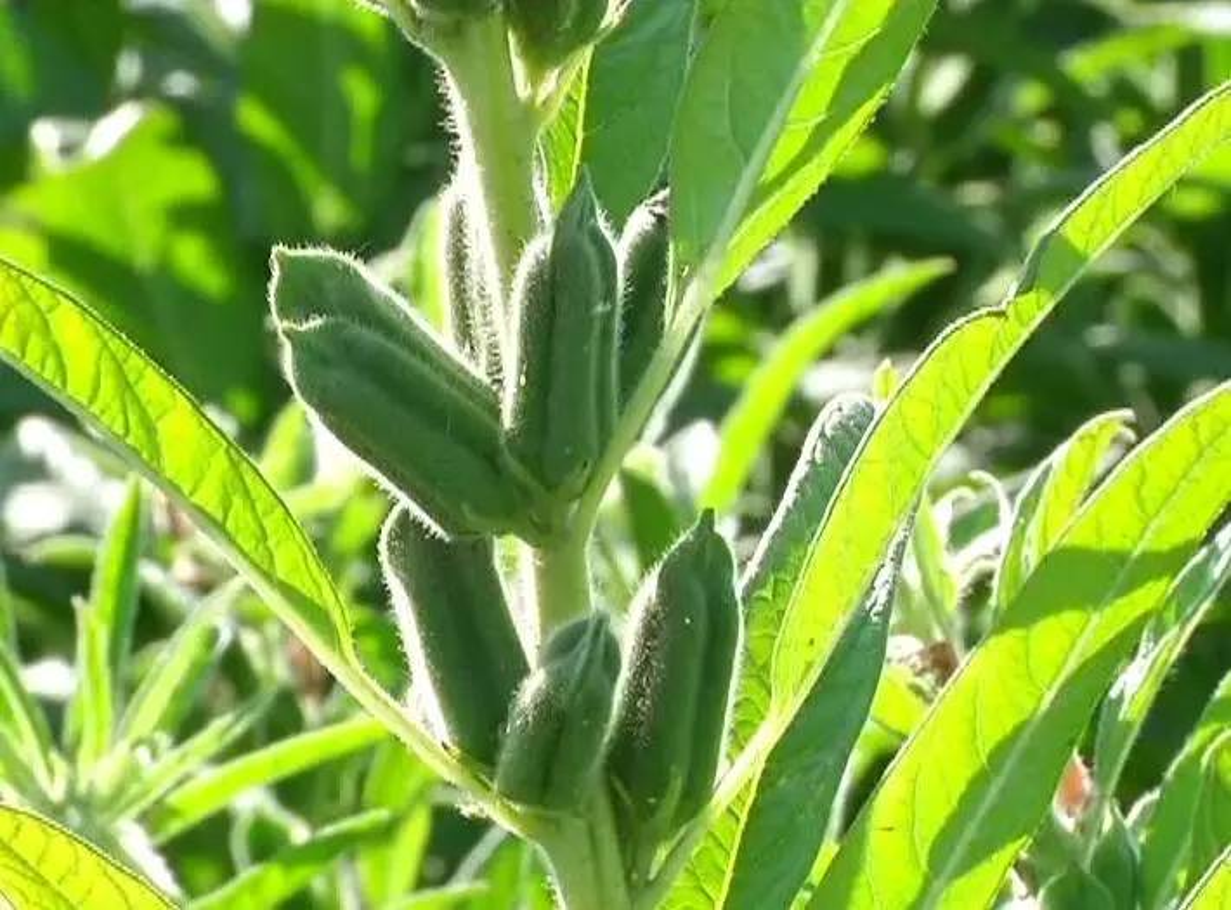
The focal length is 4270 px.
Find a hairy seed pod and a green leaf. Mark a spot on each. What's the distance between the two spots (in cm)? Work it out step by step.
Hairy seed pod: pixel (678, 685), depth ≈ 35.0 cm
Green leaf: pixel (106, 631), depth ≈ 47.5 cm
Offset in the image plane ≈ 6.2 cm
Depth offset = 47.5 − 35.0 = 12.5 cm
Distance = √(offset in the image plane² + depth offset²) = √(6.2² + 12.5²) = 14.0 cm
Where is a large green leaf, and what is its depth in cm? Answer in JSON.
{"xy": [798, 363], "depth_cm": 56.7}
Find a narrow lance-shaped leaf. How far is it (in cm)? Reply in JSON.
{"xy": [812, 758], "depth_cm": 37.9}
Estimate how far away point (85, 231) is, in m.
0.75
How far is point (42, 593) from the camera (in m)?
0.65
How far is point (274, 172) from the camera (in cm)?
77.6
